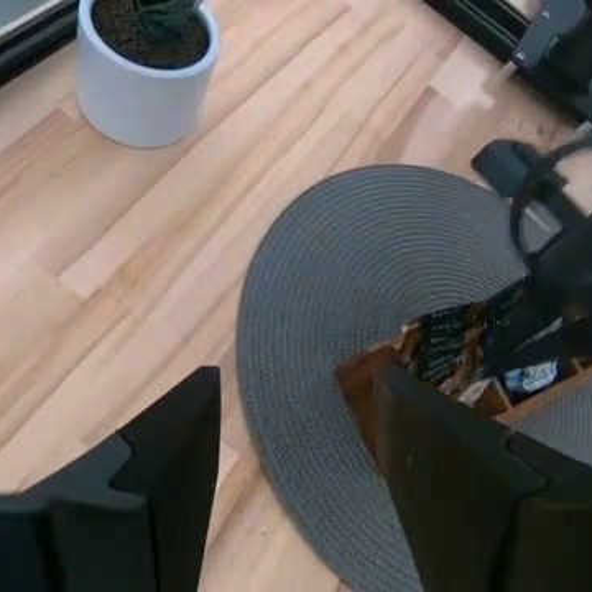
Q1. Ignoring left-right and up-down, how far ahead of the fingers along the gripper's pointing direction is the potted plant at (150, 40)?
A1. The potted plant at (150, 40) is 0.292 metres ahead.

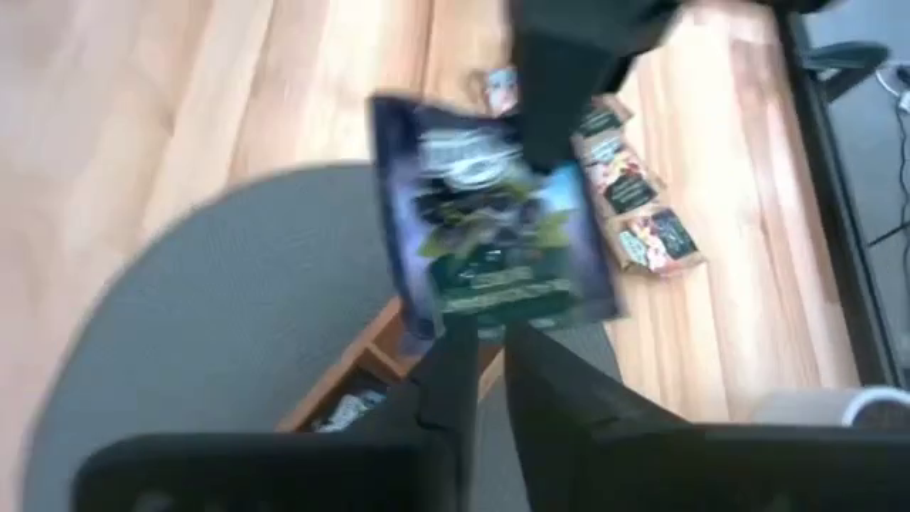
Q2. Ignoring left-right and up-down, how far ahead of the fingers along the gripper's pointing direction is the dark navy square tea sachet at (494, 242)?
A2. The dark navy square tea sachet at (494, 242) is 0.030 metres ahead.

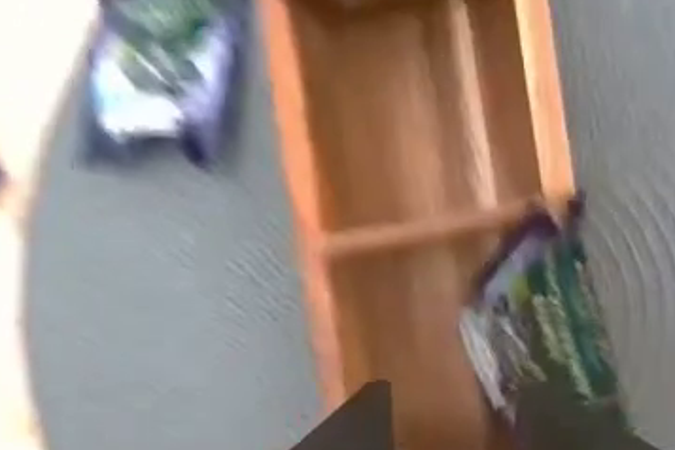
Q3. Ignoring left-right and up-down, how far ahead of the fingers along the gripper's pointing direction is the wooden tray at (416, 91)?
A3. The wooden tray at (416, 91) is 0.124 metres ahead.

